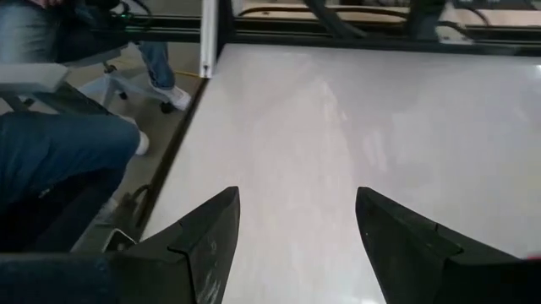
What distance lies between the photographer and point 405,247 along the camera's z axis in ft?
0.236

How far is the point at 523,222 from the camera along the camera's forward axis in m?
0.298

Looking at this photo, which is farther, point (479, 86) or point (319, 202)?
point (479, 86)

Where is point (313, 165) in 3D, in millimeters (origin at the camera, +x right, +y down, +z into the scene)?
(51, 15, 355)

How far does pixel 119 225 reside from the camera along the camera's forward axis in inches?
10.16

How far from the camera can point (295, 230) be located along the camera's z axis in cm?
30.0

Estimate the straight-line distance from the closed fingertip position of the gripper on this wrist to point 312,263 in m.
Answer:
0.194

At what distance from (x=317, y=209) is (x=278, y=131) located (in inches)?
5.14

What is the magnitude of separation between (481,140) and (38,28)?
4.753 feet

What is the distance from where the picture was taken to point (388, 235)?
80mm

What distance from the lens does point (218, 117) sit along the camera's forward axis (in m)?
0.412

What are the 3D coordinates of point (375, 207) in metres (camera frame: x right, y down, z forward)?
(0.033, 0.017, 0.087)

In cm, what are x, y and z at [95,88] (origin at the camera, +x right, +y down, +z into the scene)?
(-105.7, -38.5, 159.1)

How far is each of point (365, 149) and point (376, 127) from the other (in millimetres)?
45

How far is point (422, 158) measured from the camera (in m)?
0.356

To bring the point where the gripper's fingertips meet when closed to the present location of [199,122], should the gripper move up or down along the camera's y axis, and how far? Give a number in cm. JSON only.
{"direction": "up", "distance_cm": 6.4}

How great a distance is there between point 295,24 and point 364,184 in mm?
367

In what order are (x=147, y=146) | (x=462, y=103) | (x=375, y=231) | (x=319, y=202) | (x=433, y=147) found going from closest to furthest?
1. (x=375, y=231)
2. (x=319, y=202)
3. (x=433, y=147)
4. (x=462, y=103)
5. (x=147, y=146)

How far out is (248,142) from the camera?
38.2cm

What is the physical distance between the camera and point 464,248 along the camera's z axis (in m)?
0.060

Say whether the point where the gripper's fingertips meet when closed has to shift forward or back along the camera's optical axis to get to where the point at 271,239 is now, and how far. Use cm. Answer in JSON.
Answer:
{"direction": "forward", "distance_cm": 18.5}

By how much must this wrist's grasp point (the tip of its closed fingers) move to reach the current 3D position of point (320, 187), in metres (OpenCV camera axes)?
(0.047, 0.024, 0.224)

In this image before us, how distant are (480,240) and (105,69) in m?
1.919

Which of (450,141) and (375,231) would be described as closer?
(375,231)

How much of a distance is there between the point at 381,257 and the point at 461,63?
1.719ft

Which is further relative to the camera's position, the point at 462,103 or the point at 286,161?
the point at 462,103

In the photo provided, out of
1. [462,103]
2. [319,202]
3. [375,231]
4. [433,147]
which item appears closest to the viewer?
[375,231]
